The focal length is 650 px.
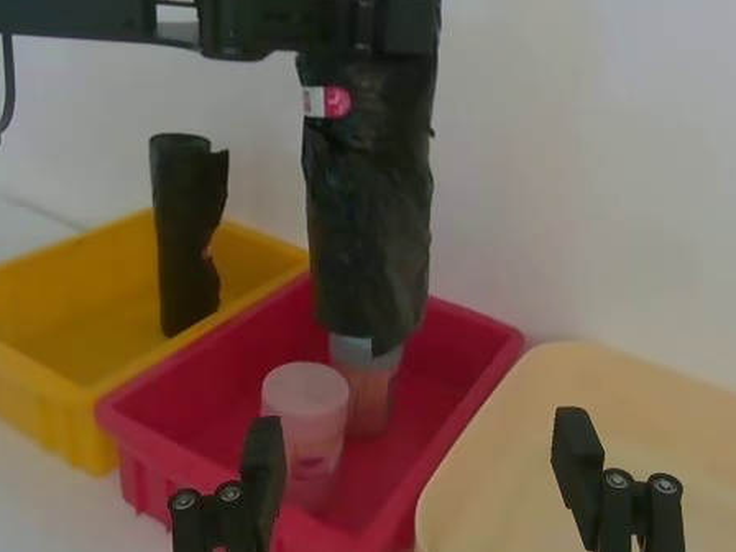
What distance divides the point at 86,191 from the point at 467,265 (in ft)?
1.364

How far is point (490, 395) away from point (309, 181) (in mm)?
218

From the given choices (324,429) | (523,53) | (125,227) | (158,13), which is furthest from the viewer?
(125,227)

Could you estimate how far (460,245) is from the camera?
496 millimetres

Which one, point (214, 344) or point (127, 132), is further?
point (127, 132)

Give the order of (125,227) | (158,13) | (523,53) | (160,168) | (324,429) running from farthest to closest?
(125,227), (160,168), (523,53), (324,429), (158,13)

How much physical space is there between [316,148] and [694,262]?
0.289 meters

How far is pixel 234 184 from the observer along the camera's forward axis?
1.913 feet

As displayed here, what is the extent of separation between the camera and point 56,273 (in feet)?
1.701

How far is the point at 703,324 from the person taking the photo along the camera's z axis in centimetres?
42.1

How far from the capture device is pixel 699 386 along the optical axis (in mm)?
424

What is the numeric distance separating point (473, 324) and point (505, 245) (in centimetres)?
6.3

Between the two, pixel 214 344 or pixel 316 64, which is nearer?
pixel 316 64

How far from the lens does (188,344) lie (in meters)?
0.415

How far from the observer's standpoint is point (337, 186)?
23.8 cm

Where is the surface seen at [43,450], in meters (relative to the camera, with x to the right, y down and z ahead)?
(-0.206, 0.112, 0.414)

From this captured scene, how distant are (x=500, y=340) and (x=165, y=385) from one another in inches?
9.27

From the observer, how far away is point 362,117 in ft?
0.750

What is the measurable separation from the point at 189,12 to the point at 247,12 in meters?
0.027

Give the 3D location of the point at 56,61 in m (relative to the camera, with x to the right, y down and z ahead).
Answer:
(-0.297, -0.205, 0.627)

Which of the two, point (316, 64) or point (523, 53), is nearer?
point (316, 64)

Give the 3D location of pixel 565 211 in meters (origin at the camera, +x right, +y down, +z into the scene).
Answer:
(0.137, -0.045, 0.442)

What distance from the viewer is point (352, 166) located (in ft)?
0.768
